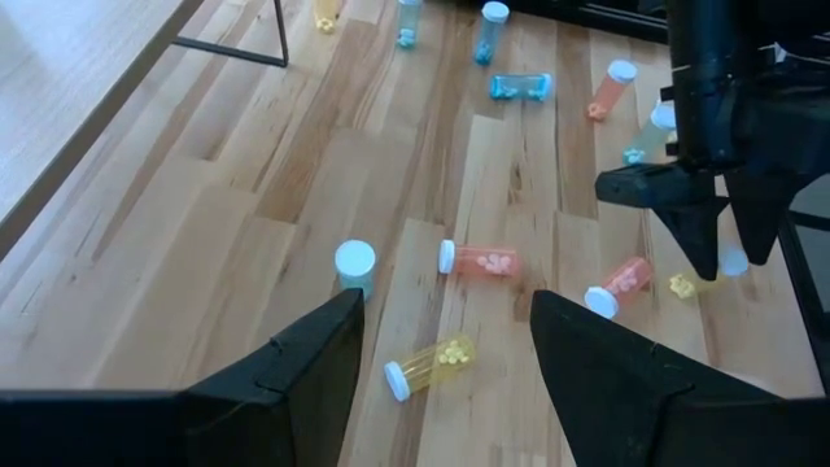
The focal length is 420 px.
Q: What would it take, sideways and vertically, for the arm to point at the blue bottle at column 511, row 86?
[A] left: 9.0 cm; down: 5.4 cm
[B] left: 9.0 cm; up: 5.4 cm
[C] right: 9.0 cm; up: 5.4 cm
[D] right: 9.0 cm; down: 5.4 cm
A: C
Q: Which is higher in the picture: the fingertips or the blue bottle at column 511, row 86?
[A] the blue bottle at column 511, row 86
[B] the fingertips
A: A
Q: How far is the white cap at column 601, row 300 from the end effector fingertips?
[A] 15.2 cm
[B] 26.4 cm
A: B
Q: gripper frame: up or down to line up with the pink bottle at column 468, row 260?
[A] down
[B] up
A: A
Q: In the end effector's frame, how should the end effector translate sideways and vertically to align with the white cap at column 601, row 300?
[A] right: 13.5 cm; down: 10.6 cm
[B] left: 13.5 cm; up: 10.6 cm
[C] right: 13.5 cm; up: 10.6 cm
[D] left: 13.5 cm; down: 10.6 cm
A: A
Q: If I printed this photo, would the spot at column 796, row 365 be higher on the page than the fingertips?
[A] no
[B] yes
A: A
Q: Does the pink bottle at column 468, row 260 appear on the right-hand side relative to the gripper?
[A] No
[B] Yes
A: B
